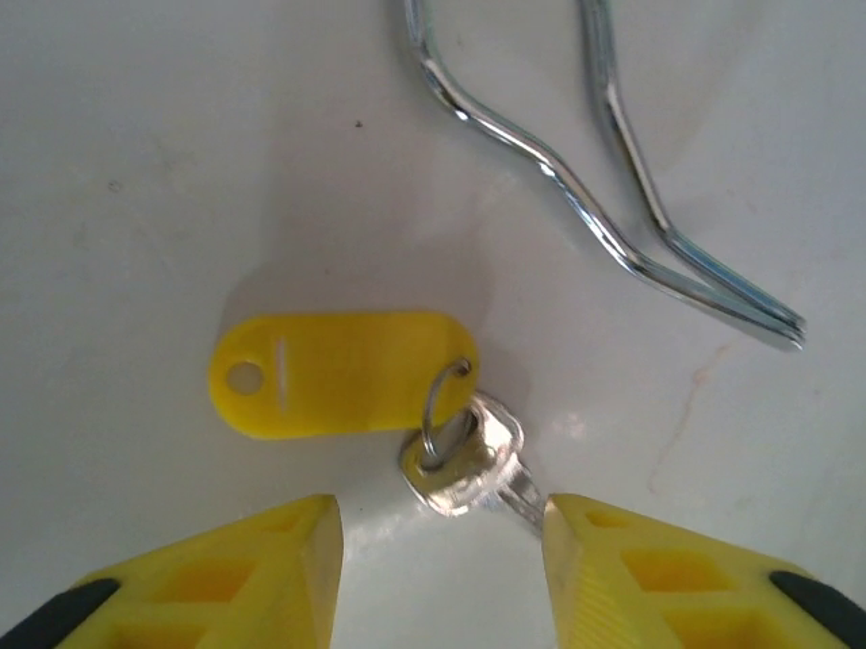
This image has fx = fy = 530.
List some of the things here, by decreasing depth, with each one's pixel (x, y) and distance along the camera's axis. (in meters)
silver metal key: [482, 467], 0.110 m
yellow plastic key tag: [305, 375], 0.094 m

